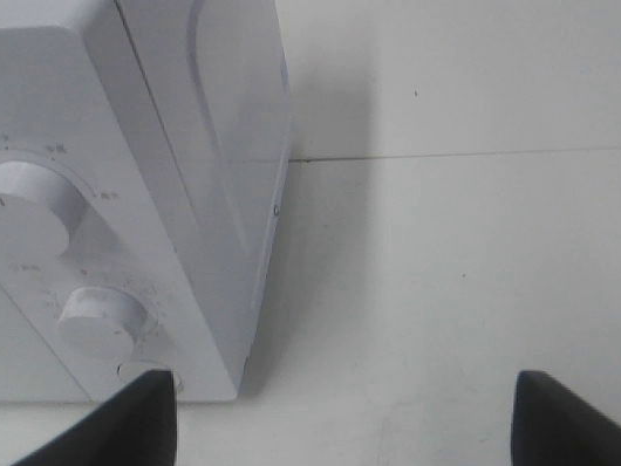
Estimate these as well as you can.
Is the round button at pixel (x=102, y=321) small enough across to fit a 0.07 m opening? yes
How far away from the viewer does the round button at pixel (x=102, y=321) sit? about 0.276 m
